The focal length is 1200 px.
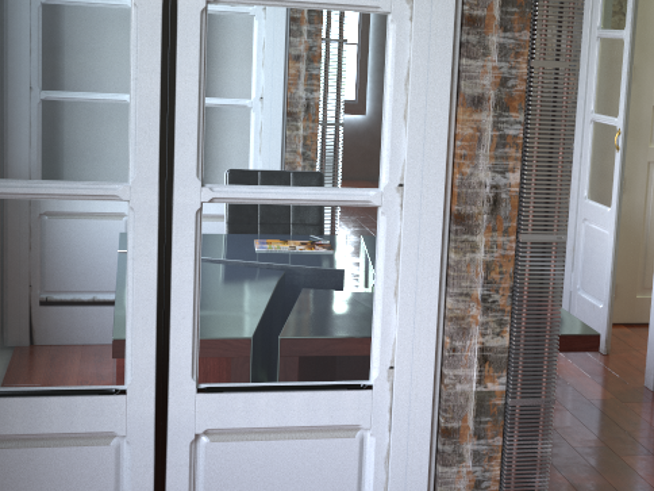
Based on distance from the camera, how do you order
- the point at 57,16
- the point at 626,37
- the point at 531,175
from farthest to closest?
1. the point at 626,37
2. the point at 531,175
3. the point at 57,16

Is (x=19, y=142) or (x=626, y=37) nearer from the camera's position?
(x=19, y=142)

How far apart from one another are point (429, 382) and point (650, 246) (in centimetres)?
404

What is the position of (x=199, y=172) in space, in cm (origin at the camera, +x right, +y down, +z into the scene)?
(-27, -16, 264)

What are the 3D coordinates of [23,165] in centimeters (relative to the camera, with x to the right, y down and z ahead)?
(-63, -17, 259)

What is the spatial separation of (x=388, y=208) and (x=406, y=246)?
10cm

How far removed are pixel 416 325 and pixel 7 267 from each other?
0.90 meters

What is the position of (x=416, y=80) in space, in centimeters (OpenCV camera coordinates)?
(20, -37, 266)

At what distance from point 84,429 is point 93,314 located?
0.25m

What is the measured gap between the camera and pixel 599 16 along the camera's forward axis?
19.8 ft

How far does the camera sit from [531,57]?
8.97 feet

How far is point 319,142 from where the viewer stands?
2.68 meters

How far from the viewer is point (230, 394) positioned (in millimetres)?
2735

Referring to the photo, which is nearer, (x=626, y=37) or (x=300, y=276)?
(x=300, y=276)

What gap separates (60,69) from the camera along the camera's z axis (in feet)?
8.42

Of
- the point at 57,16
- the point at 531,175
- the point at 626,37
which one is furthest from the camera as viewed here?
the point at 626,37

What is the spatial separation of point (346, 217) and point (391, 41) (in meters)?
0.41

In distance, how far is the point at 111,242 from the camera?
2649 millimetres

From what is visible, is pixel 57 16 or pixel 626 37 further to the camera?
pixel 626 37

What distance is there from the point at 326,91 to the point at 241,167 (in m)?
0.25

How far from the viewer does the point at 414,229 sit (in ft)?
8.92

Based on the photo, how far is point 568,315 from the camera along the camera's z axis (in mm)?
3842

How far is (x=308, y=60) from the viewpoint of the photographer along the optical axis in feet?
8.66
